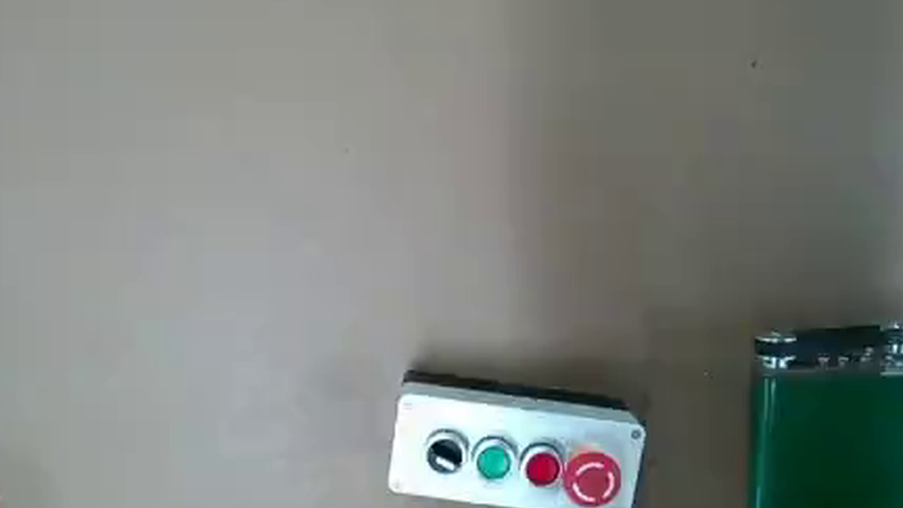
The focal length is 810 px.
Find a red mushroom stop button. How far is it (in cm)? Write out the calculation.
Position in the image: (592, 479)
Endpoints: (563, 478), (619, 478)
Span in the image = 619 - 563 = 56 px
Actual span: about 3.8 cm
Depth = focal length * actual span / span in the image = 810 * 3.8 / 56 = 55.0 cm
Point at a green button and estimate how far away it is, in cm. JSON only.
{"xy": [494, 458], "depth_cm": 54.8}
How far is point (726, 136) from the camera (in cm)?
59.0
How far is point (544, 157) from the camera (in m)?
0.592
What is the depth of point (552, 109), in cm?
58.6
